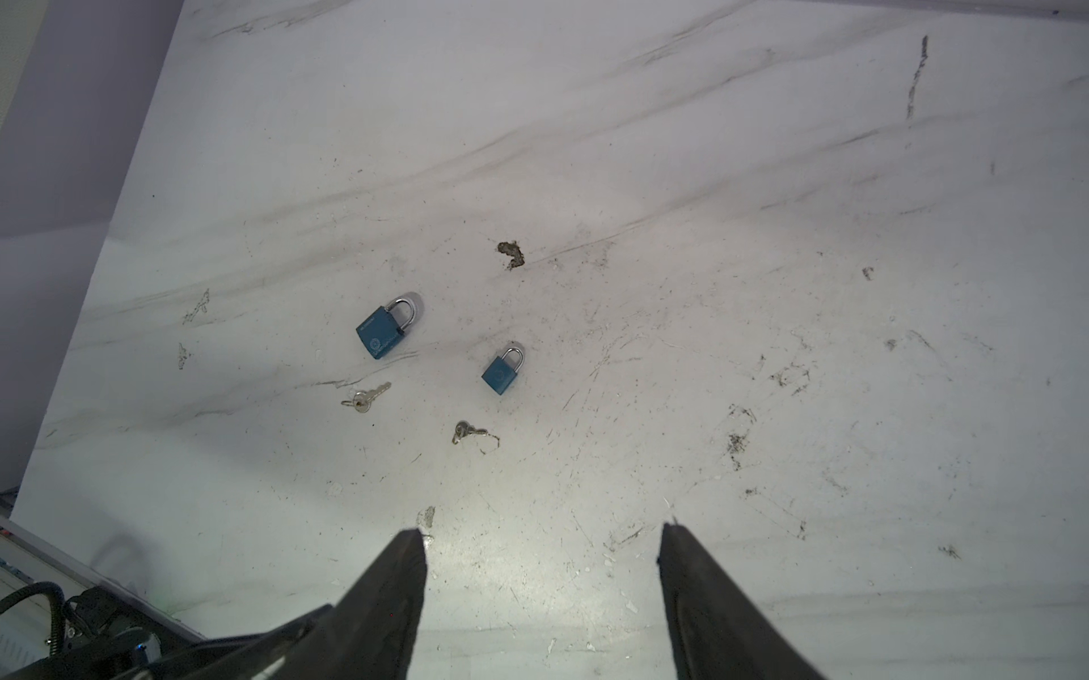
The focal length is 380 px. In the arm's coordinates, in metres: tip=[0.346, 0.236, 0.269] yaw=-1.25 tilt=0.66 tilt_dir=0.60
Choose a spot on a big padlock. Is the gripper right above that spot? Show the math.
Big padlock: at (385, 330)
Where the gripper would land: (594, 437)
Offset right in the image ≈ -0.198 m
Offset up in the image ≈ 0.094 m
Image right, in the arm's axes = (cos(yaw), sin(yaw)) = (cos(-1.25), sin(-1.25)) = (0.315, -0.949)
Image up, in the arm's axes = (-sin(yaw), cos(yaw)) = (0.949, 0.315)
Move = offset right · image right + offset up · image up = -0.198 · (0.315, -0.949) + 0.094 · (0.949, 0.315) = (0.027, 0.218) m
New position = tip + move = (0.346, 0.236) + (0.027, 0.218) = (0.373, 0.454) m
Length of the move = √(0.027² + 0.218²) = 0.220 m
Lined up (within 0.02 m)? 0.220 ≥ 0.02, so no
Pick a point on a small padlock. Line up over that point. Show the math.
Small padlock: at (501, 372)
Where the gripper would land: (594, 437)
Offset right in the image ≈ -0.082 m
Offset up in the image ≈ 0.055 m
Image right, in the arm's axes = (cos(yaw), sin(yaw)) = (cos(-1.25), sin(-1.25)) = (0.315, -0.949)
Image up, in the arm's axes = (-sin(yaw), cos(yaw)) = (0.949, 0.315)
Move = offset right · image right + offset up · image up = -0.082 · (0.315, -0.949) + 0.055 · (0.949, 0.315) = (0.026, 0.095) m
New position = tip + move = (0.346, 0.236) + (0.026, 0.095) = (0.372, 0.331) m
Length of the move = √(0.026² + 0.095²) = 0.098 m
Already lined up (within 0.02 m)? 0.098 ≥ 0.02, so no
